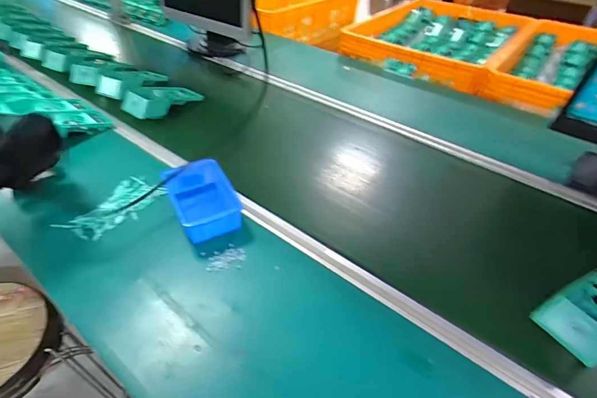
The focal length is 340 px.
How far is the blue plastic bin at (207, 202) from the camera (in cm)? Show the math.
Edges: (192, 162), (220, 237)
Real size ≈ 13.5 cm
Size in pixels = √((220 - 192)² + (237 - 162)²) = 80 px
Distance = focal length × real size / size in pixels = 340 × 13.5 / 80 = 57.4 cm
